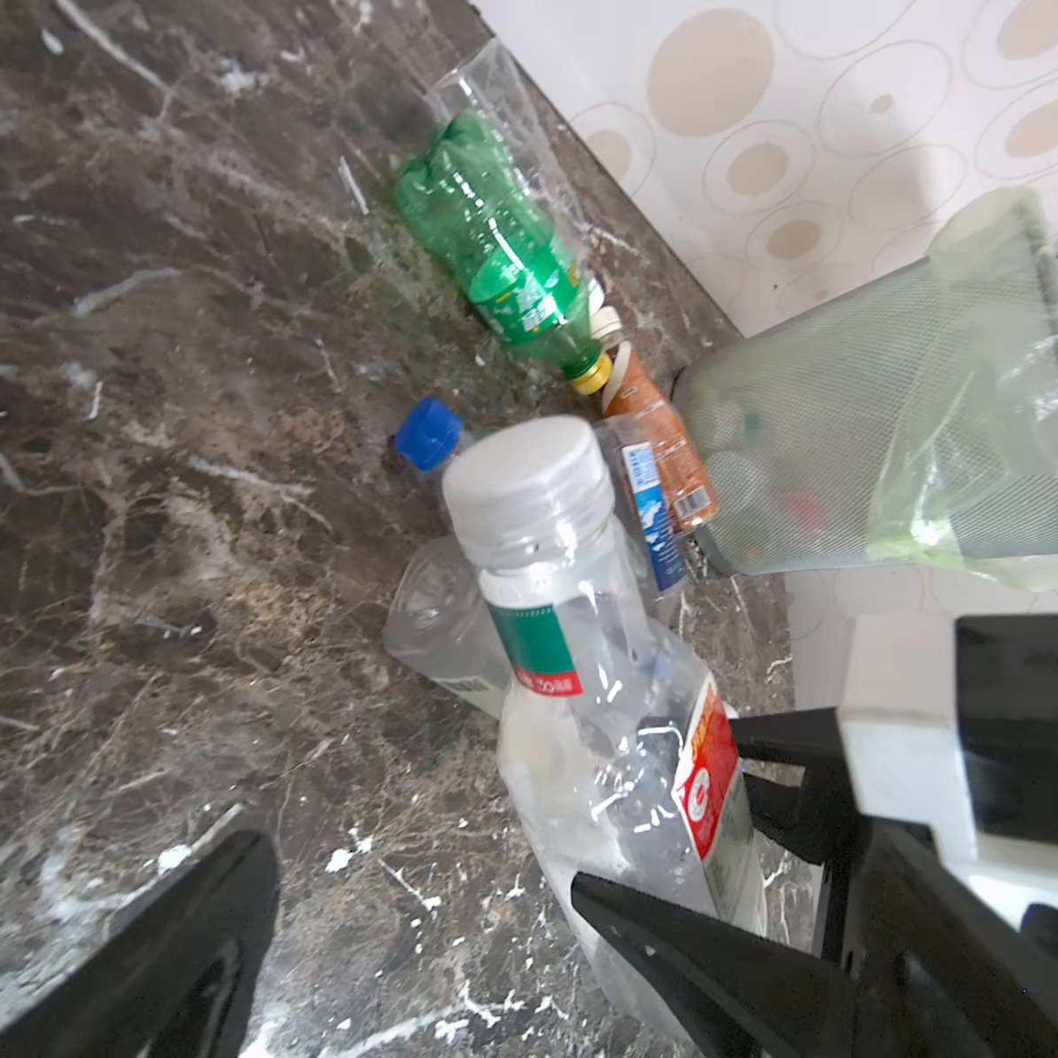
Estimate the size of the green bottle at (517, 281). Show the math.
Physical size ≈ 15.8 cm
Edge pixels: (431, 144), (587, 392)
Size in the image = sqrt((587 - 431)^2 + (392 - 144)^2) = 293 px
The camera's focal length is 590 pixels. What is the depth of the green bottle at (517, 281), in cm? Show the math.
Distance from the camera = focal length * physical size / size in the image = 590 * 15.8 / 293 = 31.8 cm
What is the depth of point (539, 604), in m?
0.140
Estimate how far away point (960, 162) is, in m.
0.573
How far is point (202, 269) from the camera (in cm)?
23.5
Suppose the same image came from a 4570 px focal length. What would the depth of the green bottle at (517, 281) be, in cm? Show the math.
Distance from the camera = focal length * physical size / size in the image = 4570 * 15.8 / 293 = 246.4 cm
